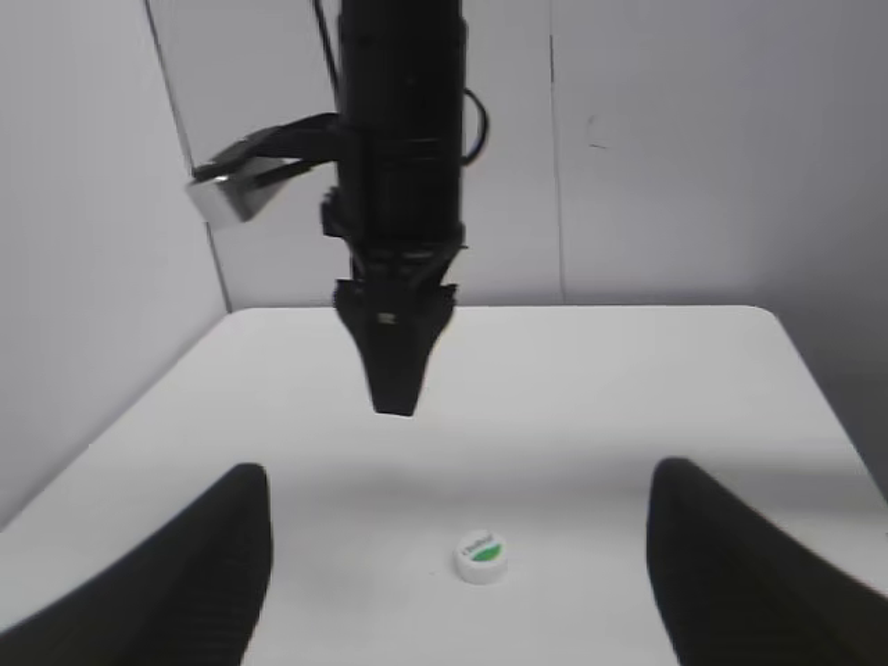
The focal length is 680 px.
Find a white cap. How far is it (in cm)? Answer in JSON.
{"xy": [482, 555], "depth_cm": 40.4}
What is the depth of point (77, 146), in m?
0.593
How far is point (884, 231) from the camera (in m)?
0.652
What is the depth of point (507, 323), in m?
0.704
